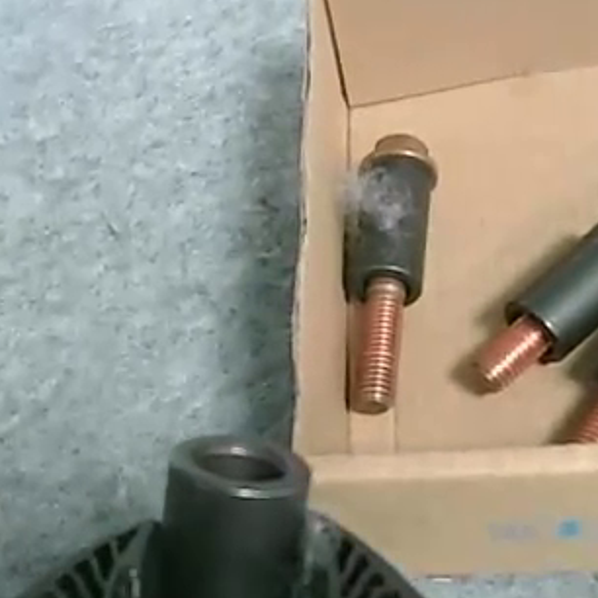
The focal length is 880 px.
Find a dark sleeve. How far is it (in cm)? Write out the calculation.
Position in the image: (225, 589)
Edges: (139, 577), (304, 591)
Size in pixels = √((304 - 139)² + (591 - 577)²) = 166 px
True size ≈ 2.3 cm
Depth = focal length × true size / size in pixels = 880 × 2.3 / 166 = 12.2 cm
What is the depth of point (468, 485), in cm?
14.1
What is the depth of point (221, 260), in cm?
23.9
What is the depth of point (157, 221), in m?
0.253
